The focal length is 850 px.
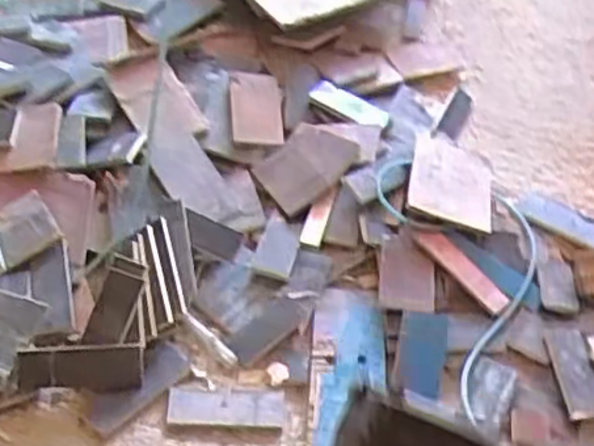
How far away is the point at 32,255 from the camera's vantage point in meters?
1.408

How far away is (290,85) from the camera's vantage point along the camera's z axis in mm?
1708

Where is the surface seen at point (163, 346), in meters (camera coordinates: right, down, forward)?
(-0.221, 0.205, 1.410)

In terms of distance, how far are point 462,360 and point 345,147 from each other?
0.462 meters

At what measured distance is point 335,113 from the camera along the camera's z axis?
1692 mm

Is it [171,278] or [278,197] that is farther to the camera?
[278,197]

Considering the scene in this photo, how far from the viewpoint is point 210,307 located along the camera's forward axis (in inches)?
57.70

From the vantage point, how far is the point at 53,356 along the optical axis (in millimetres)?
1297

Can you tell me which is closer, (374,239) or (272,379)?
(272,379)

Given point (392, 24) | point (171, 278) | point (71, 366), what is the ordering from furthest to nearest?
point (392, 24)
point (171, 278)
point (71, 366)

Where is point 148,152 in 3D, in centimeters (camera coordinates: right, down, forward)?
(-26.6, -12.6, 153.0)

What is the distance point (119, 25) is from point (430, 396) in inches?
38.63

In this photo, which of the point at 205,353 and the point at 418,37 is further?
the point at 418,37

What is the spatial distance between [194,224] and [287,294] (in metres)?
0.204

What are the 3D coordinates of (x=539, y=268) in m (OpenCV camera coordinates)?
(0.439, 0.082, 1.526)

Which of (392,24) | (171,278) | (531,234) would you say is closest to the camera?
(171,278)

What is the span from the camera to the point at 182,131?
160.9cm

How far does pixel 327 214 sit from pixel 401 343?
0.272 metres

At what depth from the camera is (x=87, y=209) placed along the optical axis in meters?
1.502

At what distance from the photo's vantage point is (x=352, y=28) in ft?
5.688

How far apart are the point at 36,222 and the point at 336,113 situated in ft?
2.021

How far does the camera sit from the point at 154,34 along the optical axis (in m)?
1.751

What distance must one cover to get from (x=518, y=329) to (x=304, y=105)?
24.21 inches
